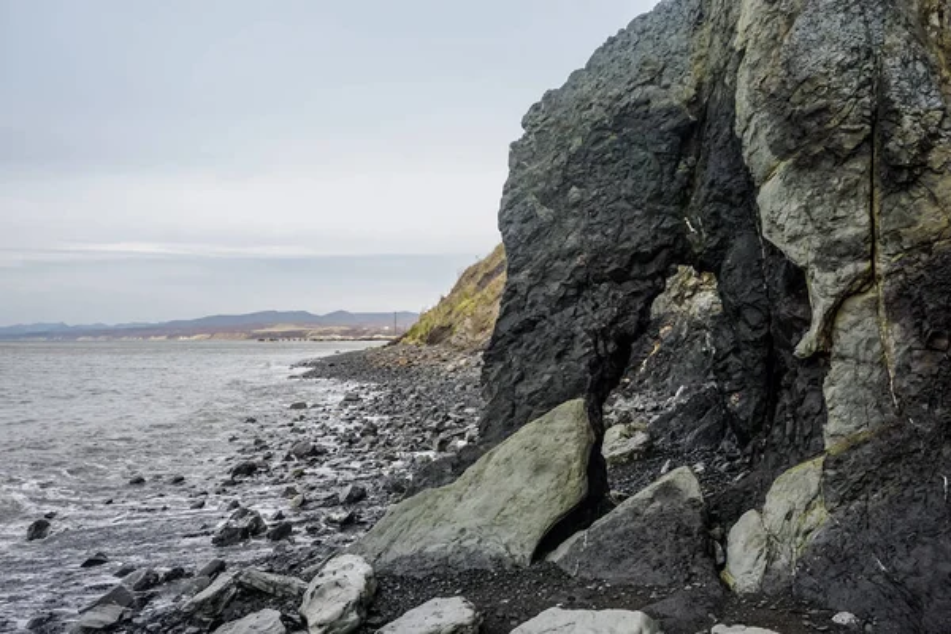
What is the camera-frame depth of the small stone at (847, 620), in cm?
619.1
